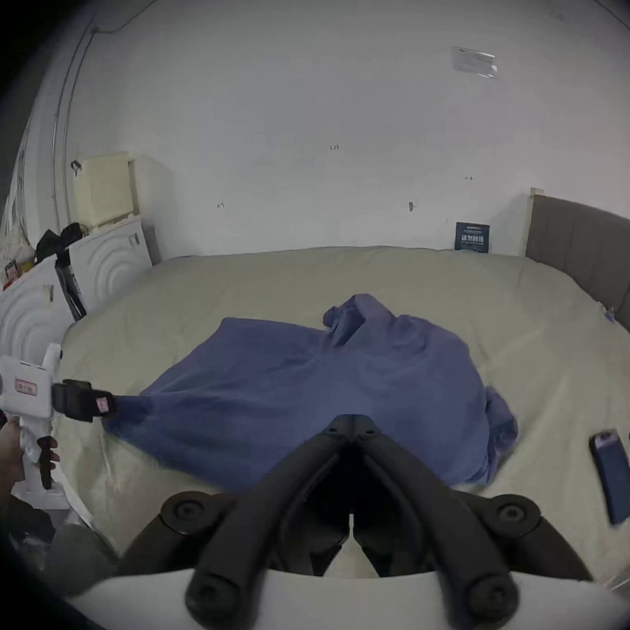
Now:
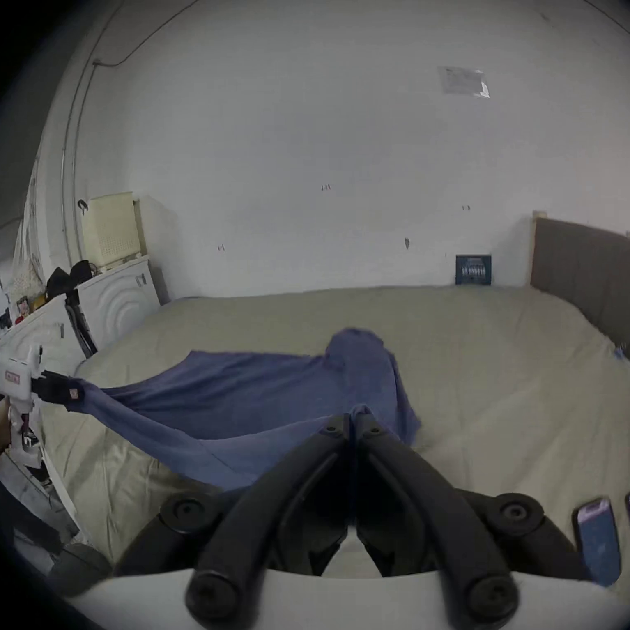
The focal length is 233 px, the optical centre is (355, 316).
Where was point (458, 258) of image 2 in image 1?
[458, 225]
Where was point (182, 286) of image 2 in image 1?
[176, 245]
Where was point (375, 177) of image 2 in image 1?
[383, 141]
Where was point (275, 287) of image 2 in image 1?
[274, 245]
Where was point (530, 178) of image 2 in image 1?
[531, 158]
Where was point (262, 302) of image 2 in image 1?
[262, 258]
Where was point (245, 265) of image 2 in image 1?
[244, 223]
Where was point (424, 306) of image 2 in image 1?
[428, 264]
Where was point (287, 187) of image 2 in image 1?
[293, 146]
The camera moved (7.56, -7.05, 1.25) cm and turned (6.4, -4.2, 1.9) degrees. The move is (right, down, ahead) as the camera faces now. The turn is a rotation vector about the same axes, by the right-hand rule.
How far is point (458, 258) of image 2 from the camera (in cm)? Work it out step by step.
Same point in image 1: (458, 225)
Lens distortion: too large to triangulate
Depth by eye ≈ 97.4 cm
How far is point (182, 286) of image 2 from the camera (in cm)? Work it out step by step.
Same point in image 1: (176, 245)
Lens distortion: too large to triangulate
Depth by eye ≈ 127.7 cm
